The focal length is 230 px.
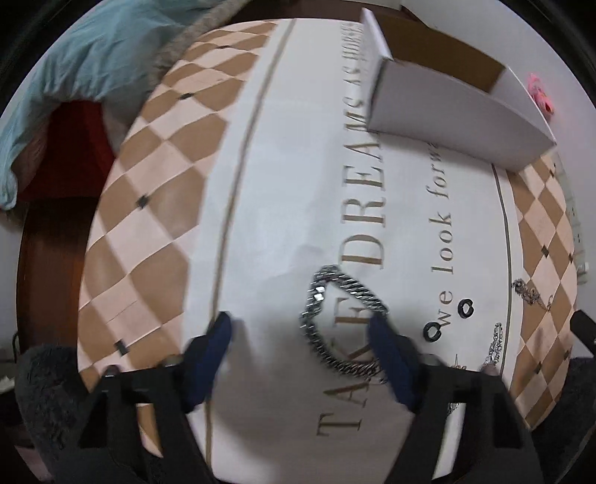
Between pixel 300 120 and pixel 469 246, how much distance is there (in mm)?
162

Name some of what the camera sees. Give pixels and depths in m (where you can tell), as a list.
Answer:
- desk (260,167): 0.151 m
- chunky silver chain bracelet (341,322)

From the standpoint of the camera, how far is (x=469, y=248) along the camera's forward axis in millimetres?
134

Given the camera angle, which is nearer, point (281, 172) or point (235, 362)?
point (235, 362)

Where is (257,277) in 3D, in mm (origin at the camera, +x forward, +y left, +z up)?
(136, 25, -15)

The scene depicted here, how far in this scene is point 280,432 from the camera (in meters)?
0.12

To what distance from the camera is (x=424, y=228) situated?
0.454ft

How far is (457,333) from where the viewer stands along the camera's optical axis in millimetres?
123

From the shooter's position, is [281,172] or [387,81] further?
[281,172]

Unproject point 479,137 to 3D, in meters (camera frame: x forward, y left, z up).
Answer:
(0.123, -0.145, 0.094)

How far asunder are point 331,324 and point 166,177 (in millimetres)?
163

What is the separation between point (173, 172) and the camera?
15.4 centimetres

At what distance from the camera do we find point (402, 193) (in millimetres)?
144

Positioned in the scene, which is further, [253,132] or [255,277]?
[253,132]

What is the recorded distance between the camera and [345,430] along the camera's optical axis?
0.11 m

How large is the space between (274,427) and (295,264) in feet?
0.35

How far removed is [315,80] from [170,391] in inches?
9.61

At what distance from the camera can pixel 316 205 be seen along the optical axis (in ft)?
0.47
